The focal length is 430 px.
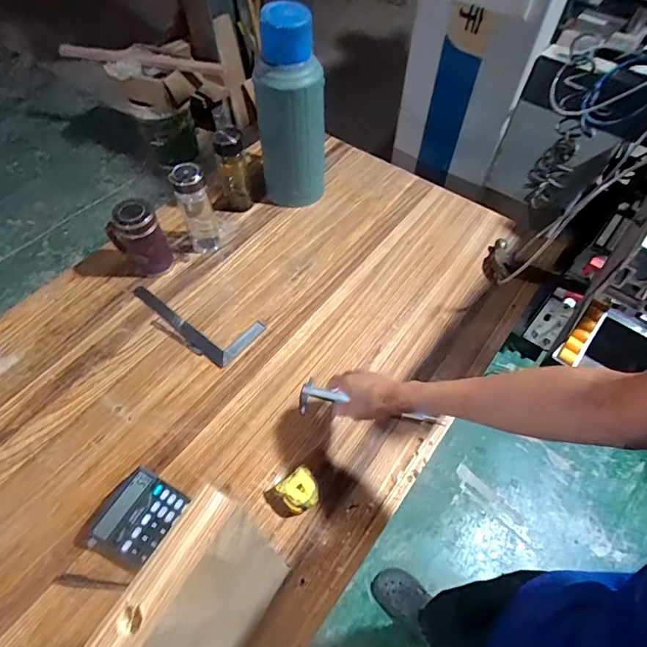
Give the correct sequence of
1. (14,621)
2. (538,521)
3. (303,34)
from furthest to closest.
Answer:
1. (538,521)
2. (303,34)
3. (14,621)

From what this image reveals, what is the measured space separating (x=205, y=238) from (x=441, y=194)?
0.646m

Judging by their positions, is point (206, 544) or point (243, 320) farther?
point (243, 320)

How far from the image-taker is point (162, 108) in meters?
2.191

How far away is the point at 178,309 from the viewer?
92.6 centimetres

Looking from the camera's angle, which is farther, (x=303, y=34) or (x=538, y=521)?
(x=538, y=521)

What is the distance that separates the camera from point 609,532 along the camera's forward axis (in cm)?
146.4

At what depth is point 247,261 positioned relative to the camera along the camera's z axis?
102.6 centimetres

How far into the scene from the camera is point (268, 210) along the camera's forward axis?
1140mm

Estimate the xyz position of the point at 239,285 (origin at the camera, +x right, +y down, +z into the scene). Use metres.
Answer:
(-0.191, -0.086, 0.970)

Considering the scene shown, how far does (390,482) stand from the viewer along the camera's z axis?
737 mm

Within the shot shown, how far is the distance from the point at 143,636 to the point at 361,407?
46.0 centimetres

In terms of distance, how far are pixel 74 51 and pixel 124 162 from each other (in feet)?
1.869

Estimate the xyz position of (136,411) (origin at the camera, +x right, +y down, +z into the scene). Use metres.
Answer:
(-0.346, 0.162, 0.788)

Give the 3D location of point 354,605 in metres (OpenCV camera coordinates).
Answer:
(0.093, 0.841, 1.274)

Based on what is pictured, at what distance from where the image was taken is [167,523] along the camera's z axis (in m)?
0.675

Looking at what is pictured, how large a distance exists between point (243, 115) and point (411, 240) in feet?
6.188

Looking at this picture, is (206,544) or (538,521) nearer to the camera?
(206,544)

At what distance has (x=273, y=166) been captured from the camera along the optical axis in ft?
3.409

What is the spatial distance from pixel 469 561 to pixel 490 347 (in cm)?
87.1

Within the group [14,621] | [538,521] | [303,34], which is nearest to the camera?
[14,621]

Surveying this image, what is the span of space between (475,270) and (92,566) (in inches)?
38.13

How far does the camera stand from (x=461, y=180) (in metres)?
1.580
